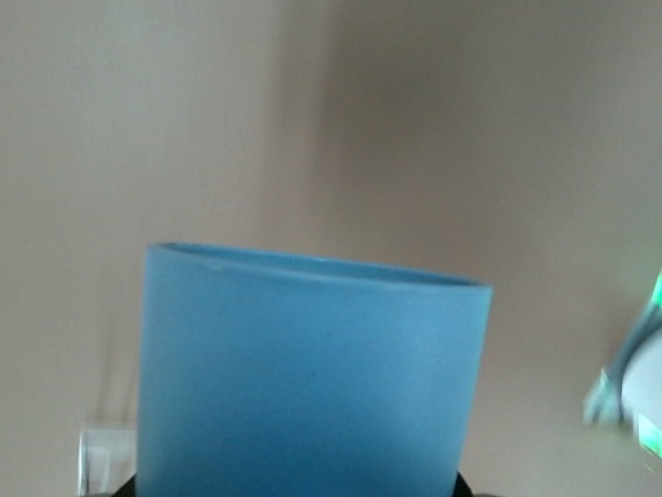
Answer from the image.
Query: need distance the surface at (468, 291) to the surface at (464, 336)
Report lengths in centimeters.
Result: 0.9 centimeters
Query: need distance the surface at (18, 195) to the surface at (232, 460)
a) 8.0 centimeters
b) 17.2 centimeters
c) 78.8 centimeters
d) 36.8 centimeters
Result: d
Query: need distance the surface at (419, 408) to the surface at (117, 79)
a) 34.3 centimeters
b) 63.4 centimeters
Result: a
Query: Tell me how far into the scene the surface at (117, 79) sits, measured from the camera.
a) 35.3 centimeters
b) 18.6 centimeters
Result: a
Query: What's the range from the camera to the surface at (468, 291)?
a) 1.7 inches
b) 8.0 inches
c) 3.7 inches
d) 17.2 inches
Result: c
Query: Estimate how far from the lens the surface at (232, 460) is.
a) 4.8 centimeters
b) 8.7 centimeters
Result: b
